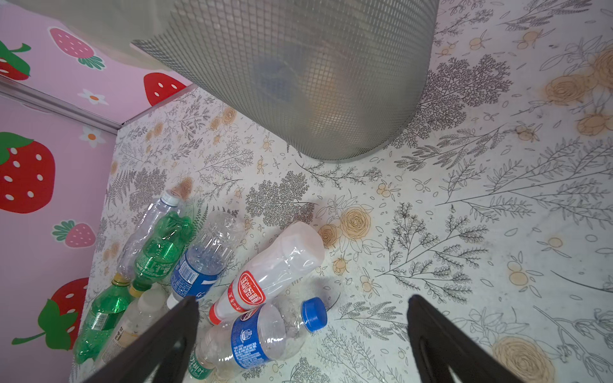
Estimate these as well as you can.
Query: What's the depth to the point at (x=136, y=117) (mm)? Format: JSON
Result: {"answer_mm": 676}
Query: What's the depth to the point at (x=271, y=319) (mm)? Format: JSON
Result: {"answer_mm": 259}
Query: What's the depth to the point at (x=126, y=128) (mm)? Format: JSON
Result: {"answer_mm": 658}
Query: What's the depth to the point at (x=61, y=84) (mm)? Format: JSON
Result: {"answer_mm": 552}
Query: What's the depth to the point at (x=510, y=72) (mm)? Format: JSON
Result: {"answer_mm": 235}
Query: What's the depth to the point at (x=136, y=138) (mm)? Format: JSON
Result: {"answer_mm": 615}
